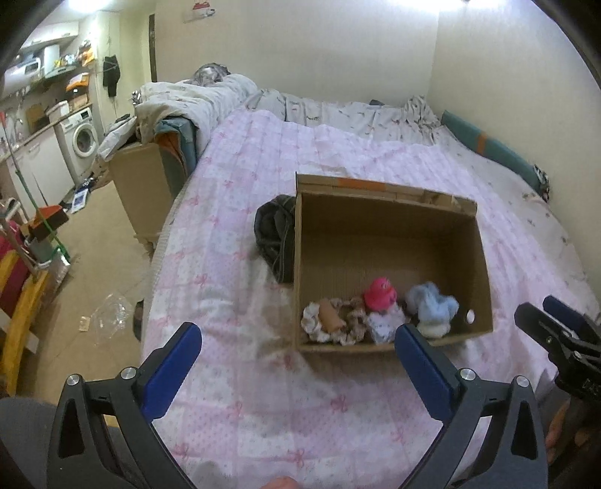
If I'm looking through this camera, how far away is the point at (435, 423) in mm?
208 millimetres
The point at (281, 350) is how far from the point at (352, 397) in mm?
112 millimetres
Which sits in front relative to the camera, the point at (224, 340) or the point at (448, 161)?
The point at (224, 340)
Next, the distance between the point at (348, 356) and the point at (448, 161). Give it in mm.
960 millimetres
Guess how far the point at (348, 356) is from the lens. Give it in mm.
282 millimetres
Which of the point at (434, 142) and the point at (352, 397) is at the greater distance from the camera?
The point at (434, 142)
What distance is the point at (281, 350) from the camera at in mm?
281 millimetres
How much is the distance from the point at (224, 340) to the point at (435, 423) in mm?
311 millimetres
